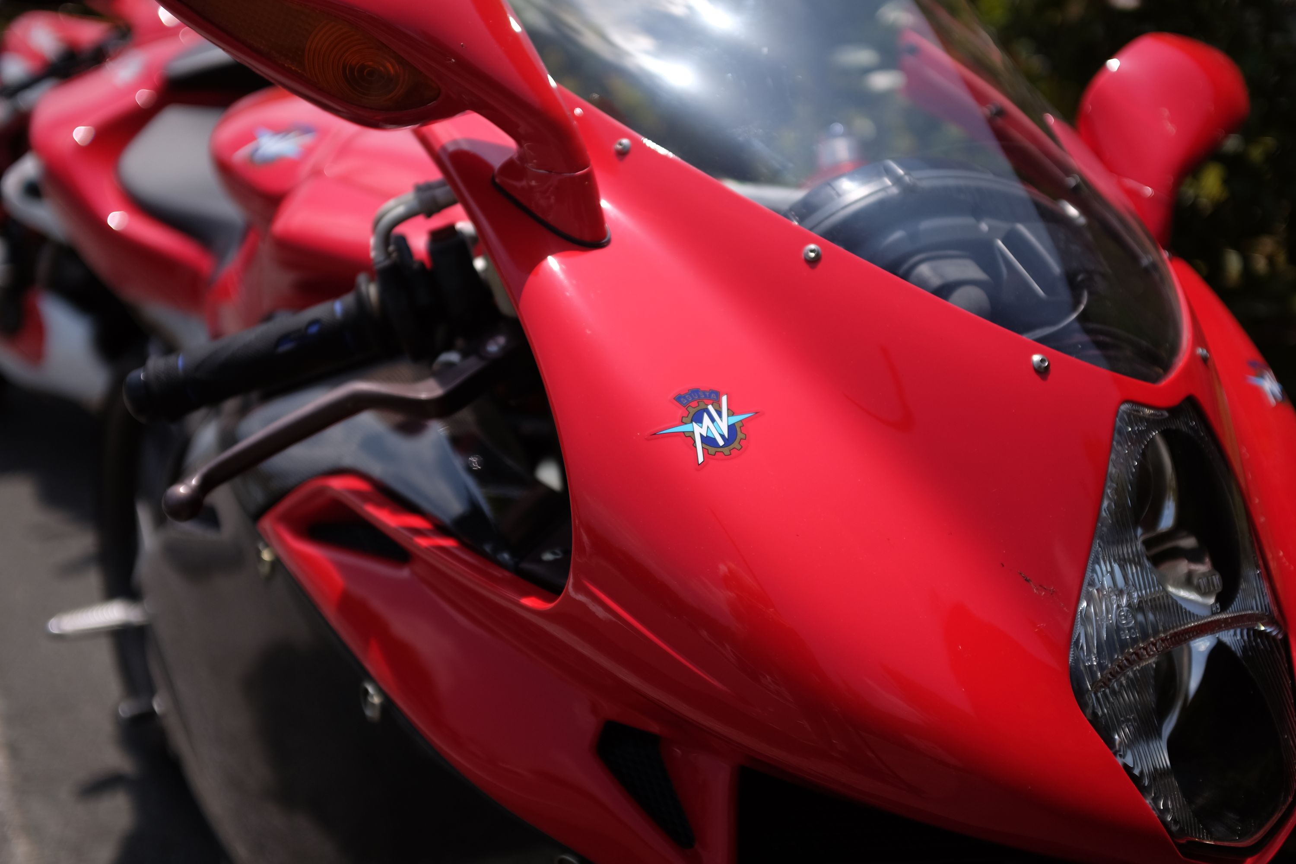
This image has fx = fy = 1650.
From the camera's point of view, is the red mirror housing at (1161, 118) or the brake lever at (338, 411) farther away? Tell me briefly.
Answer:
The red mirror housing sits farther back.
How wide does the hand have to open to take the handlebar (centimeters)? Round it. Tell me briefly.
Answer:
3 centimetres
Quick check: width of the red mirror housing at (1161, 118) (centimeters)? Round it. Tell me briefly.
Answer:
I'd estimate 10 centimetres.
